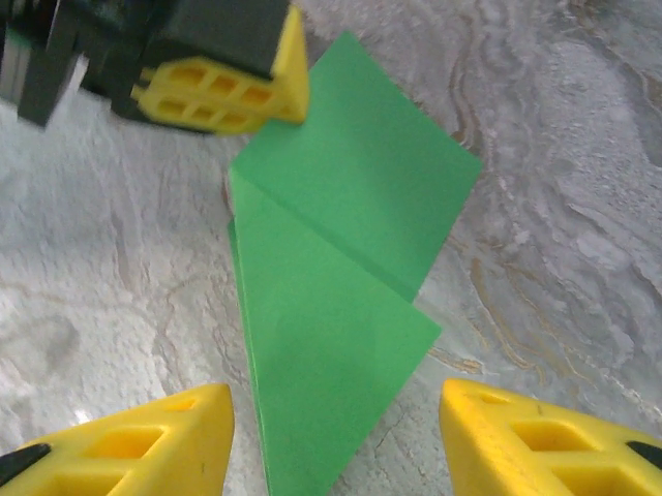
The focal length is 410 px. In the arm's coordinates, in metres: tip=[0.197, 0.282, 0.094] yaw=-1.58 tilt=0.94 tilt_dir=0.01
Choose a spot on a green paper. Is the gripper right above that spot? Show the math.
Green paper: at (368, 173)
Spot straight below the gripper: (342, 423)
Offset right in the image ≈ 0.015 m
Offset up in the image ≈ 0.102 m
Image right, in the arm's axes = (cos(yaw), sin(yaw)) = (cos(-1.58), sin(-1.58)) = (-0.009, -1.000)
Image up, in the arm's axes = (-sin(yaw), cos(yaw)) = (1.000, -0.009)
Move = offset right × image right + offset up × image up = 0.015 × (-0.009, -1.000) + 0.102 × (1.000, -0.009) = (0.102, -0.016) m
Target = tip + move = (0.197, 0.282) + (0.102, -0.016) = (0.299, 0.266) m
Distance to move = √(0.102² + (-0.016)²) = 0.103 m
Lined up (within 0.02 m)? 0.103 ≥ 0.02, so no
